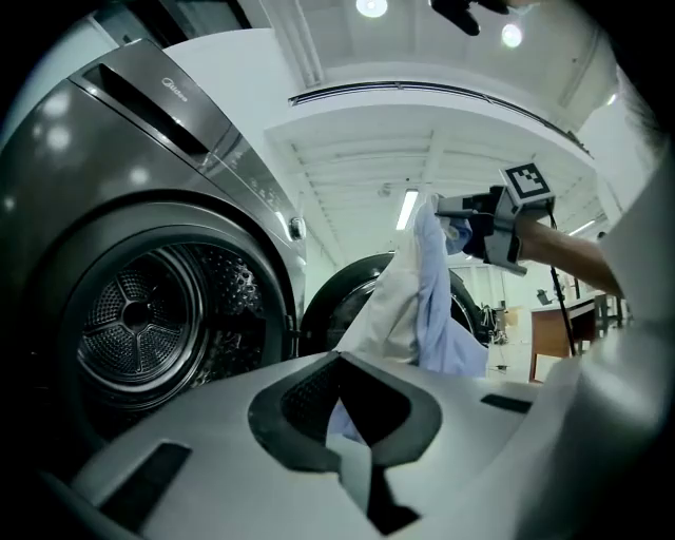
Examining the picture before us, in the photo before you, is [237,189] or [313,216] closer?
[237,189]

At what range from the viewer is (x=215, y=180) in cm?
16.1

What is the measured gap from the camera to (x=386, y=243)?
4814 millimetres

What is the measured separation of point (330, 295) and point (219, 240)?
255 mm

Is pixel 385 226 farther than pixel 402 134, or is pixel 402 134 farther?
pixel 385 226

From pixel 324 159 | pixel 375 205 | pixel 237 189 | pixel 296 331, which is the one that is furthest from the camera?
pixel 375 205

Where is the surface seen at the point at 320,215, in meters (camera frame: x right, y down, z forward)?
(-0.325, -1.271, 3.330)

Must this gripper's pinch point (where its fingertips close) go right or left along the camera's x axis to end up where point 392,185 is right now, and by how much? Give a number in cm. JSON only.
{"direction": "right", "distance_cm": 99.8}

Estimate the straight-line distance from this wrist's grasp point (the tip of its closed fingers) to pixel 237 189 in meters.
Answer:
0.256

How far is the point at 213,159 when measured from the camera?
0.152m

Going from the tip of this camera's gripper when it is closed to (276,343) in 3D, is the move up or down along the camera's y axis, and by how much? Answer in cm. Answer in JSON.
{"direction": "down", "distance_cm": 11.9}

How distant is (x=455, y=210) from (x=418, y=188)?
2807 mm

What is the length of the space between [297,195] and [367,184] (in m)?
1.194

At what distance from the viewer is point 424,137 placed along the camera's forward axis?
1532mm

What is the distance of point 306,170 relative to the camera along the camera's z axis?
87.74 inches

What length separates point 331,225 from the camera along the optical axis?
3.890 m

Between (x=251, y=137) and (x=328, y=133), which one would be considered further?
(x=328, y=133)

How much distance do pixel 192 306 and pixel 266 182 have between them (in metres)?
0.564

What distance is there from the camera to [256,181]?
0.811 feet

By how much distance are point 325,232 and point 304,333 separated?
147.75 inches

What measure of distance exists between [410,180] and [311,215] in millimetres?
1955

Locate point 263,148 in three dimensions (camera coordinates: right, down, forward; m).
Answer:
(-0.769, -1.351, 1.355)

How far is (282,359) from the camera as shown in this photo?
0.351 m

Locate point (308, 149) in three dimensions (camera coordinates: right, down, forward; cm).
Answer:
(-36.6, -173.0, 185.5)

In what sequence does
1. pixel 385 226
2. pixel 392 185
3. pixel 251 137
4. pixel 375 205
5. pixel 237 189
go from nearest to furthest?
pixel 237 189 → pixel 251 137 → pixel 392 185 → pixel 375 205 → pixel 385 226

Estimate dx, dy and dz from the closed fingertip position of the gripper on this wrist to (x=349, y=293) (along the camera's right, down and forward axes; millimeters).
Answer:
(25, -8, 249)

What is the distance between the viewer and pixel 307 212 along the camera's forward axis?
9.528 feet
